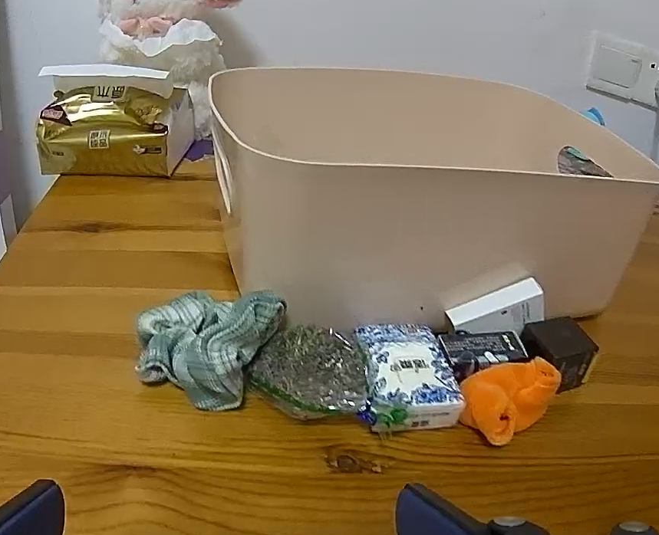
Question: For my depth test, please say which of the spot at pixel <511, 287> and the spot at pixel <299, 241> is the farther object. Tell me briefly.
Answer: The spot at pixel <511, 287> is farther.

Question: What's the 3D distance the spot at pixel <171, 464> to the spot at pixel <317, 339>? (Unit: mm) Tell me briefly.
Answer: About 97 millimetres apart.

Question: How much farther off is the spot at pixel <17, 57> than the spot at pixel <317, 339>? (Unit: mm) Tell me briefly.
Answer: Something like 345 millimetres.

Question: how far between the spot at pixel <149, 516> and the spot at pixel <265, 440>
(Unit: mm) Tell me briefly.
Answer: I'd say 70 millimetres.

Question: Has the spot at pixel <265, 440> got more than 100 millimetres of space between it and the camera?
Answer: yes

